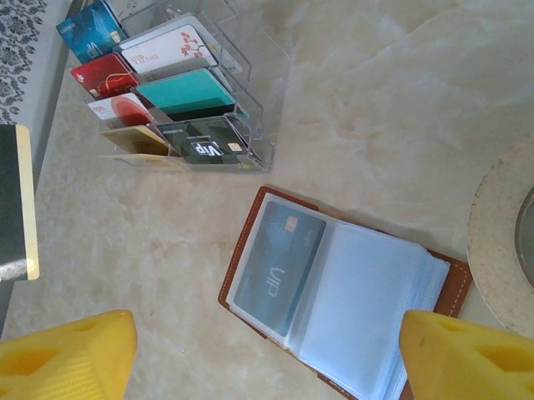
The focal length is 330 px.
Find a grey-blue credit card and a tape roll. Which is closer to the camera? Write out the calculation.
Grey-blue credit card: pixel (289, 233), depth ≈ 23.7 cm
Tape roll: pixel (501, 281), depth ≈ 13.9 cm
Compare the depths: 13.9 < 23.7
Closer to the camera: tape roll
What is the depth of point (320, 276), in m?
0.22
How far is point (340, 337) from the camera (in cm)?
20.1
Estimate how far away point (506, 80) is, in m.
0.18
